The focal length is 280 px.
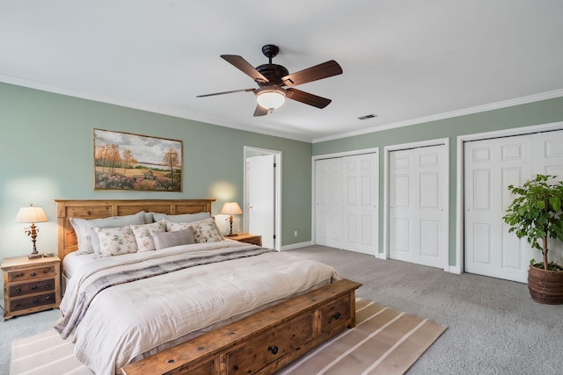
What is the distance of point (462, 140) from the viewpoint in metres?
4.34

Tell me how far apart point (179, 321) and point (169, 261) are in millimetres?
1052

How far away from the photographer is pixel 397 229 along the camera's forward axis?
17.2 feet

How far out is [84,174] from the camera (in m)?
3.58

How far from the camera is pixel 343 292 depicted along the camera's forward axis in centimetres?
248

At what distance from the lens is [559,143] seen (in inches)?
141

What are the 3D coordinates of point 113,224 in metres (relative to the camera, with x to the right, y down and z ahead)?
(-2.00, 0.44, 3.37)

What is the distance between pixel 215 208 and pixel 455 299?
3.63 meters

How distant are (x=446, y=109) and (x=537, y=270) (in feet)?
7.88

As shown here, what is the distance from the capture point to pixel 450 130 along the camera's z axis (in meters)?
4.45

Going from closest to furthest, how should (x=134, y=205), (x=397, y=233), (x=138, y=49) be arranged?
(x=138, y=49), (x=134, y=205), (x=397, y=233)

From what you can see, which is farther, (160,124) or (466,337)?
(160,124)

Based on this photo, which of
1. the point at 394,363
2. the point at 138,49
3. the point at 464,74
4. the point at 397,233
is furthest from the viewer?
the point at 397,233

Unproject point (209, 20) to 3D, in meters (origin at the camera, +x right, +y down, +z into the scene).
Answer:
(-0.53, -1.23, 2.09)

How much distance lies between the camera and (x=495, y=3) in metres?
1.89

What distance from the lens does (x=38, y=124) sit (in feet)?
10.7

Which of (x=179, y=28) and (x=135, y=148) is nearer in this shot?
(x=179, y=28)

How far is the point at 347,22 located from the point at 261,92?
852 millimetres

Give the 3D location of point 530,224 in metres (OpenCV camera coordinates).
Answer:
(3.01, 0.45, 3.44)

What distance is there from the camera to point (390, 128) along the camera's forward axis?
5188mm

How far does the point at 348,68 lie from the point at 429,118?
2474 mm

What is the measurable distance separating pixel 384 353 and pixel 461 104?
355 centimetres
